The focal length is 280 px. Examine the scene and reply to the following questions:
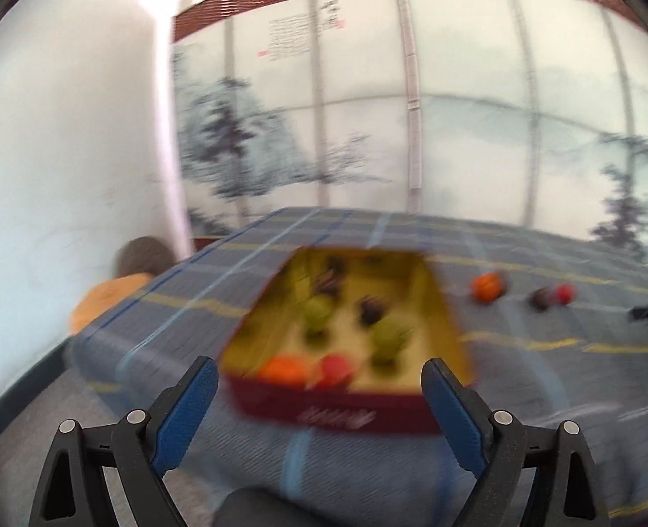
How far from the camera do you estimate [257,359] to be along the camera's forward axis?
9.24 inches

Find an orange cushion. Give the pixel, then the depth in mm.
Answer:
(108, 299), 669 mm

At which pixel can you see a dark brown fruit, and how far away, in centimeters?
(541, 298), 27.4 centimeters

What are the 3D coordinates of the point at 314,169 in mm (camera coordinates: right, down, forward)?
(-46, -463, 1306)

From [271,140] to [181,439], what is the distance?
144.1 centimetres

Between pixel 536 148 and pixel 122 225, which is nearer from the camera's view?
pixel 536 148

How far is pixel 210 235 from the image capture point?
167.0 cm

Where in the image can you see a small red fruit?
(564, 294)

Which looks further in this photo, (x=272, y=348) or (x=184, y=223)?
(x=184, y=223)

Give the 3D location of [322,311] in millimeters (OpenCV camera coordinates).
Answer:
(-1, 46, 263)

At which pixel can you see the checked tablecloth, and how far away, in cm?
[210, 293], 36.2 cm

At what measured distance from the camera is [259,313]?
0.246m

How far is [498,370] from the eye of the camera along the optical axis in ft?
0.661

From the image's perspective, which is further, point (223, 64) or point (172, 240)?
point (172, 240)

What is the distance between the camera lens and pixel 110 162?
44.72 inches

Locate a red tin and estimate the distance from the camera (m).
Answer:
(340, 416), 0.156 m

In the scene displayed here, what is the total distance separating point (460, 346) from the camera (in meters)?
0.181

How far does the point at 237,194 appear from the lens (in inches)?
58.62

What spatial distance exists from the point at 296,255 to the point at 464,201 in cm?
87.5

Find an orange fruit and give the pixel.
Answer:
[284,367]

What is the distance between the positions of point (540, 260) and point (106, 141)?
6.241 feet

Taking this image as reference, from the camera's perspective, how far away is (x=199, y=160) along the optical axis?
1.460 meters

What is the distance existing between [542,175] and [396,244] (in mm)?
835
